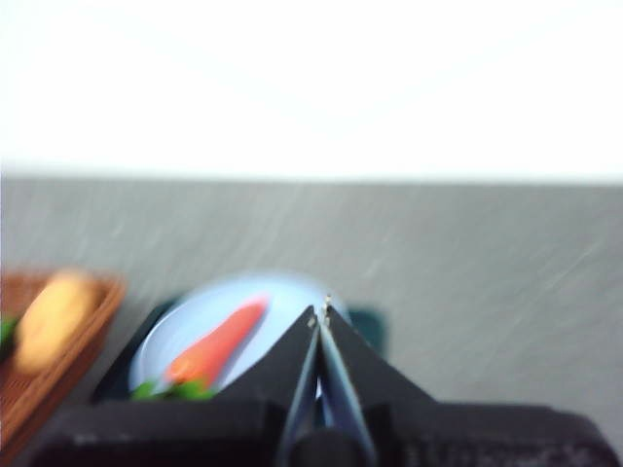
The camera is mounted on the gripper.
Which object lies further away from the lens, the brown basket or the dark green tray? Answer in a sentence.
Looking at the brown basket and the dark green tray, the one further back is the dark green tray.
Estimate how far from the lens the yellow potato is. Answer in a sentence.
The yellow potato has a depth from the camera of 0.404 m.
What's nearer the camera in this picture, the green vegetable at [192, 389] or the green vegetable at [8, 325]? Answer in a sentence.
In the comparison between the green vegetable at [192, 389] and the green vegetable at [8, 325], the closer to the camera is the green vegetable at [192, 389].
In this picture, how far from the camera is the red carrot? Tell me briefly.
The depth at the red carrot is 0.383 m.
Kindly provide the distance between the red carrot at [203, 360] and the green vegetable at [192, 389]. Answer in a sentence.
A straight line from the red carrot at [203, 360] to the green vegetable at [192, 389] would be 0.034 m long.
